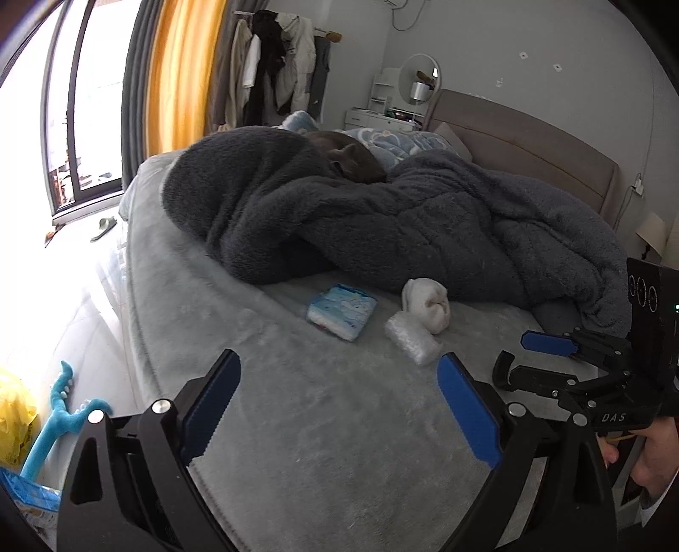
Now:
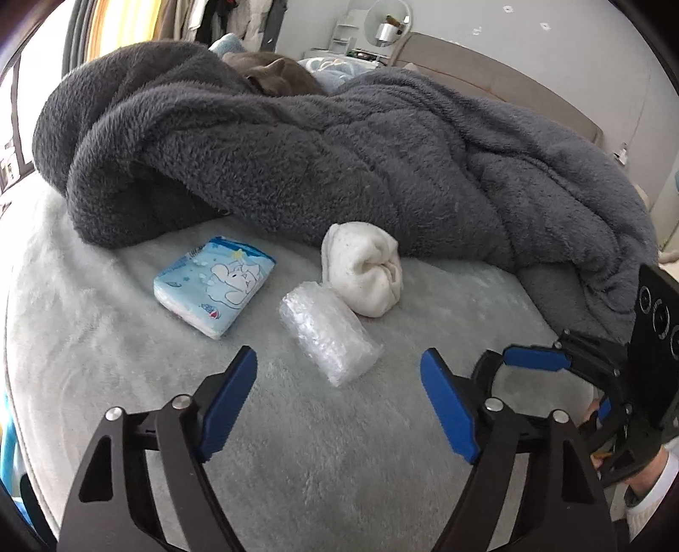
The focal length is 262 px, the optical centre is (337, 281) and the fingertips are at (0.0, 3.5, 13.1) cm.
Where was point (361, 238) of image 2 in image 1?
[428, 287]
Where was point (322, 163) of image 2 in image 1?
[402, 241]
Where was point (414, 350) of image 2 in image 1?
[459, 352]
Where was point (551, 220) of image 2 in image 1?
[549, 267]
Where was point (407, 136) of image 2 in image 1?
[451, 216]
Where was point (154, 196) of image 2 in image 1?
[290, 252]
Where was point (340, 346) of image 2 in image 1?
[421, 342]
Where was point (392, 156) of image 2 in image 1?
[442, 233]
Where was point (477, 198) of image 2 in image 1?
[498, 258]
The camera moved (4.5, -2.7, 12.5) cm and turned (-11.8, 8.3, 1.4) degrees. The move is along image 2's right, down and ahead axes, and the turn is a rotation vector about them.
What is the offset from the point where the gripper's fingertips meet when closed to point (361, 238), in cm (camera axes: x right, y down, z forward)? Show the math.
Same point in image 1: (428, 287)
Lens distortion: too large to triangulate
Depth by eye: about 16.8 cm
Right of the camera = (x - centre x) * depth / focal length = (361 - 337) * 16.8 / 262 = 1.5 cm
Down from the camera = (y - centre y) * depth / focal length = (238 - 281) * 16.8 / 262 = -2.8 cm
From the fingertips = (right, down, depth) - fingertips = (1.5, -2.8, 16.8) - (0.0, 3.5, 13.1) = (1.5, -6.3, 3.7) cm
Is that point where the fingertips would close? no
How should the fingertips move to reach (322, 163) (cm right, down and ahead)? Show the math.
Same point in image 1: (402, 241)
Lens distortion: too large to triangulate
Depth by eye: about 18.5 cm
Right of the camera: about -1.2 cm
Down from the camera: about -9.0 cm
From the fingertips = (right, down, depth) - fingertips = (-1.2, -9.0, 18.5) - (0.0, 3.5, 13.1) = (-1.2, -12.5, 5.4) cm
Is that point where the fingertips would close? no
